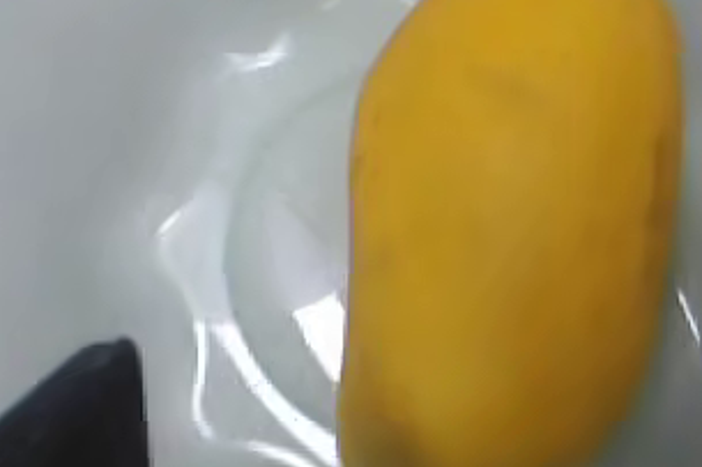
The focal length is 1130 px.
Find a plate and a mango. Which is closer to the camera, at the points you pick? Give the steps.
Plate: pixel (95, 150), depth ≈ 24.6 cm
Mango: pixel (514, 157), depth ≈ 19.8 cm
Depths: 19.8 < 24.6
Closer: mango
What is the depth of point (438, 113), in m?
0.205
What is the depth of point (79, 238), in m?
0.244
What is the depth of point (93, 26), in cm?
24.1
